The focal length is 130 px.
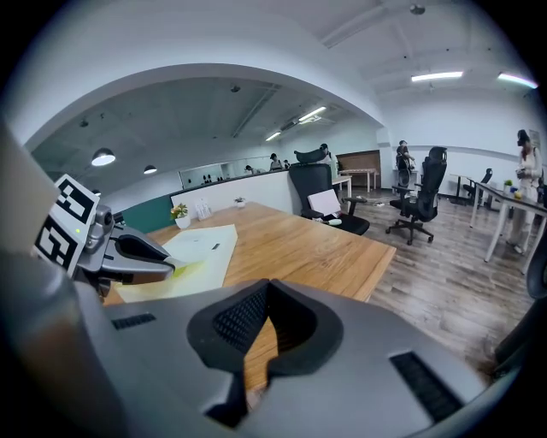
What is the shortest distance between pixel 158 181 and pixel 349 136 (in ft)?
25.83

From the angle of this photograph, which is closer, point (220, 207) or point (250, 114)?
point (220, 207)

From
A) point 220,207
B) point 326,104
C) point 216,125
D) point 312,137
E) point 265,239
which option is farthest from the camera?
point 312,137

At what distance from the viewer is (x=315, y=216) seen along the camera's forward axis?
3.047ft

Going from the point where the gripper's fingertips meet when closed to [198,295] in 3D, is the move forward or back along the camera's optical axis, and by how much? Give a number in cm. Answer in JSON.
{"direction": "back", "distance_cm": 4.1}

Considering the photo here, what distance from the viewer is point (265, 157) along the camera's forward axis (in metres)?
6.31

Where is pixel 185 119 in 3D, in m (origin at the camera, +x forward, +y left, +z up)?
(3.266, 2.937, 3.276)

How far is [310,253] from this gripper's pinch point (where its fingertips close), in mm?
244

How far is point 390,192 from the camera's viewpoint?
3278 millimetres

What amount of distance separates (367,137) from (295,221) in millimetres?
5174

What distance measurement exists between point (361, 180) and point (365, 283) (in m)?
5.39

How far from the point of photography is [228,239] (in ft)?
1.23

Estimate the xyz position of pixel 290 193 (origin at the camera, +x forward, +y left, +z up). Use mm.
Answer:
(1304, -189, 228)

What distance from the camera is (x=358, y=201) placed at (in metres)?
1.10

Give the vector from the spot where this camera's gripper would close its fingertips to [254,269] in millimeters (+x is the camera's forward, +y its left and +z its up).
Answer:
(195, 36, -78)

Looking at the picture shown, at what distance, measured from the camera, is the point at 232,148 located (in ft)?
18.41

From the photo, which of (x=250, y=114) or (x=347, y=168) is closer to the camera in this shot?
(x=250, y=114)

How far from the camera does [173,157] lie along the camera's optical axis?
4451 mm

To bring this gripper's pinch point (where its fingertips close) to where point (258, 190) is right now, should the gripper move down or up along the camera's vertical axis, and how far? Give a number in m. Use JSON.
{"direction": "up", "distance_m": 0.279}

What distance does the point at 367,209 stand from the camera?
8.071 feet

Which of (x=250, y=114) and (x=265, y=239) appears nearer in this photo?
(x=265, y=239)

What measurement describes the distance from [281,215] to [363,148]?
5100mm

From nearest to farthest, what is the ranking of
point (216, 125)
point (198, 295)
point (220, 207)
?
point (198, 295), point (220, 207), point (216, 125)

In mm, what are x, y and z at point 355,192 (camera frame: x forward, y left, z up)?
(3870, -2845, 806)

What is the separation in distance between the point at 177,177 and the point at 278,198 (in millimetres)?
5610

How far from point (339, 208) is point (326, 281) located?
3.999ft

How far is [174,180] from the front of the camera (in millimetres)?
4689
